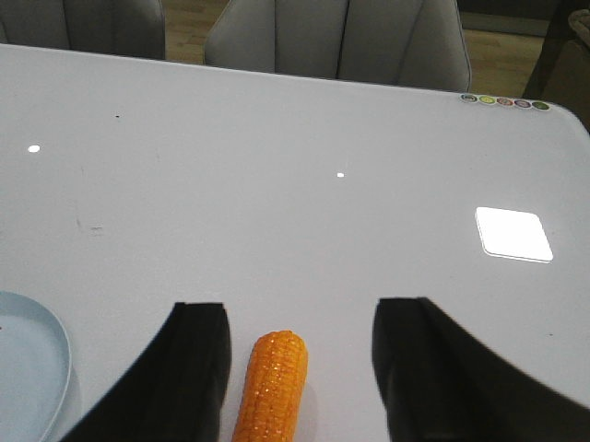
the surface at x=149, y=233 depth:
47.2 centimeters
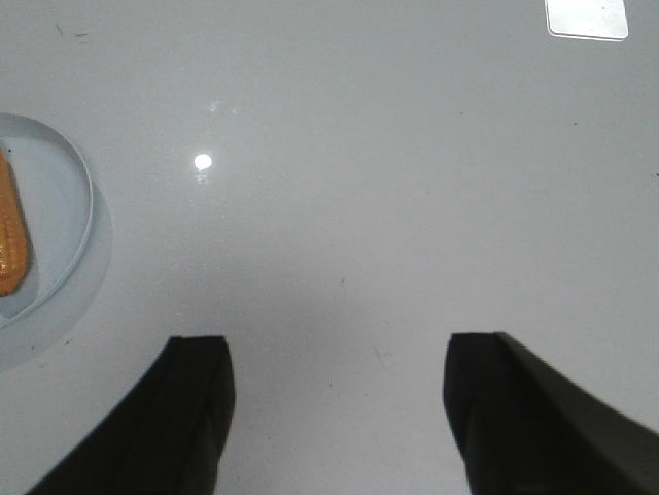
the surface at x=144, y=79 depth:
44.7 centimeters
